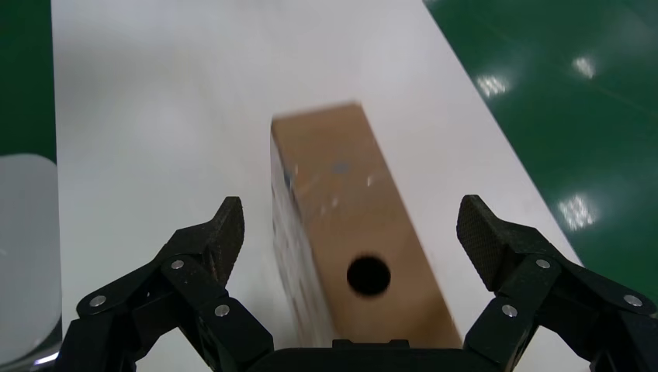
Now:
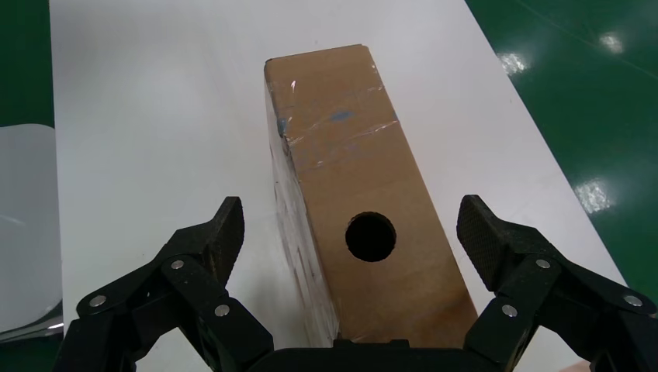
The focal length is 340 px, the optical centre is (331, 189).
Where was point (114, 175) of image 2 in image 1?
[116, 209]
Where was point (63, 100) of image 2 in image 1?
[67, 138]
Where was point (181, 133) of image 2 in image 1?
[181, 167]
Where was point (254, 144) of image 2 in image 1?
[250, 176]
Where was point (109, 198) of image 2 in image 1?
[112, 231]
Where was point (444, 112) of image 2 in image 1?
[429, 140]
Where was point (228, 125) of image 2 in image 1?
[225, 159]
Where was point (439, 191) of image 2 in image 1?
[427, 216]
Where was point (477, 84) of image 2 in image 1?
[459, 112]
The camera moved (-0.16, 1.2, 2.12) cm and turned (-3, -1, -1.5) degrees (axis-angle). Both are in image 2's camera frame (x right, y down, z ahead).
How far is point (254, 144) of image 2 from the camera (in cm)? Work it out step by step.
In image 1: (250, 176)
Lens distortion: small
With the camera's turn undone = (250, 176) rotated by (3, 1, 1.5) degrees = (257, 156)
Shift in y = 156 - 144 = 12 px
Pixels from centre = 156 - 189 = -33 px
Depth = (focal length × move down - pixels from centre × move ahead) / shift = (340 × 1.2 - (-33) × 2.12) / 12 = (408 - (-69.96)) / 12 = 477.96 / 12 = 39.8 cm
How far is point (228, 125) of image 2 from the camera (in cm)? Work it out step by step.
In image 1: (225, 159)
Lens distortion: small
With the camera's turn undone = (225, 159) rotated by (3, 1, 1.5) degrees = (232, 138)
Shift in y = 138 - 125 = 13 px
Pixels from centre = 138 - 189 = -51 px
Depth = (focal length × move down - pixels from centre × move ahead) / shift = (340 × 1.2 - (-51) × 2.12) / 13 = (408 - (-108.12)) / 13 = 516.12 / 13 = 39.7 cm
